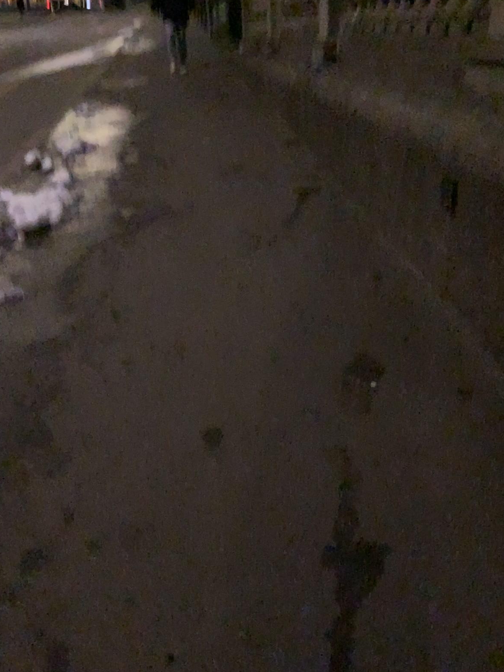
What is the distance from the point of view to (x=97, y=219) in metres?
3.91

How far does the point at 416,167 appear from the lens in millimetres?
2908

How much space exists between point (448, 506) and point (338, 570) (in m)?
0.37

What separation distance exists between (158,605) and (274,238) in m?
2.41

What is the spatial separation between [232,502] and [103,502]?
36cm

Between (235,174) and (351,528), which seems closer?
(351,528)

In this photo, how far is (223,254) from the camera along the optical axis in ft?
11.4

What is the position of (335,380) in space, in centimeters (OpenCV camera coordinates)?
(29, 15, 240)

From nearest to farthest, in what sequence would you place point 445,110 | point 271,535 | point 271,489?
point 271,535
point 271,489
point 445,110

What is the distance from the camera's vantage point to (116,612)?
5.20ft

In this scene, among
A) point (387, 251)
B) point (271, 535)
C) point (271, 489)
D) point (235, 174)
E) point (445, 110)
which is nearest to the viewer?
point (271, 535)

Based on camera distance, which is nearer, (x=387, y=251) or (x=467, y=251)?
(x=467, y=251)

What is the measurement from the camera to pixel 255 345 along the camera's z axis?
2.64m

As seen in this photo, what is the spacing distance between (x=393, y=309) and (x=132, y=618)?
5.53ft

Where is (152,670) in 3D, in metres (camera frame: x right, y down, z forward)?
(-0.21, 0.69, 1.43)

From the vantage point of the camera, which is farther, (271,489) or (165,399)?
(165,399)

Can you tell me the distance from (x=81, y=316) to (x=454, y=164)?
5.32 ft

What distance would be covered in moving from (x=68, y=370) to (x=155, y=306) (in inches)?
19.8

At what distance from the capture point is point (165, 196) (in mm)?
4249

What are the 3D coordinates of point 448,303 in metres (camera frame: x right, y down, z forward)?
(0.77, -0.13, 2.71)

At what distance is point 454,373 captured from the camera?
2.40 meters

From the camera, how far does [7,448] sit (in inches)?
85.4

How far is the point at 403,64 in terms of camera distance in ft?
11.5
